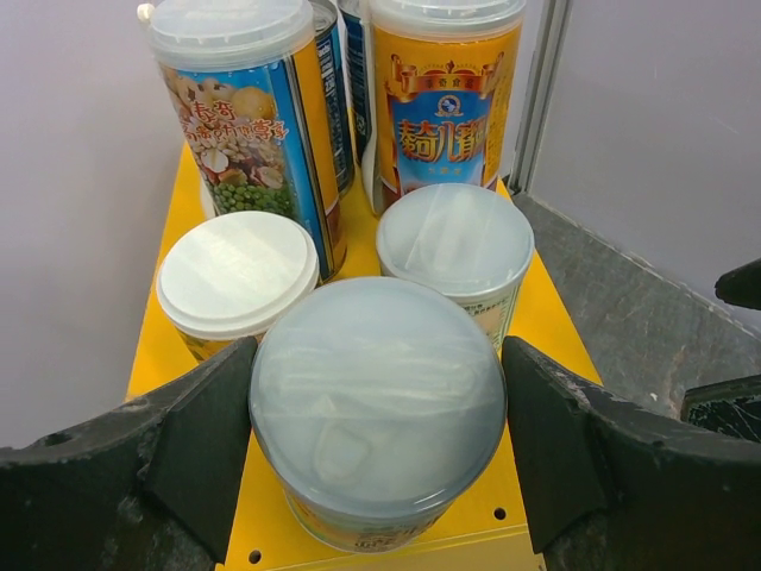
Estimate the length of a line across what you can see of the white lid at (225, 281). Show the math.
True size ≈ 6.4 cm
Endpoints: (176, 325), (294, 222)
Size in the image = sqrt((294 - 176)^2 + (325 - 222)^2) = 157 px
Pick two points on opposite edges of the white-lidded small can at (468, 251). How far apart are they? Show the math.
True size ≈ 6.6 cm
Endpoints: (396, 203), (519, 286)
Size in the image = sqrt((519 - 396)^2 + (286 - 203)^2) = 148 px
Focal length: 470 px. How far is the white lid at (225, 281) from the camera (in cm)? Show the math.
Depth = focal length * true size / size in the image = 470 * 6.4 / 157 = 19.2 cm
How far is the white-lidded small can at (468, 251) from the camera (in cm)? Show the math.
Depth = focal length * true size / size in the image = 470 * 6.6 / 148 = 21.0 cm
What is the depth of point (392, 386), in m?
0.130
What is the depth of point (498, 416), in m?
0.127
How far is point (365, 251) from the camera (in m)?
0.290
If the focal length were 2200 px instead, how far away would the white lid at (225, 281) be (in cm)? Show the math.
Depth = focal length * true size / size in the image = 2200 * 6.4 / 157 = 89.7 cm
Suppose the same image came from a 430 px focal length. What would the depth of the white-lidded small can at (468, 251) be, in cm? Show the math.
Depth = focal length * true size / size in the image = 430 * 6.6 / 148 = 19.2 cm
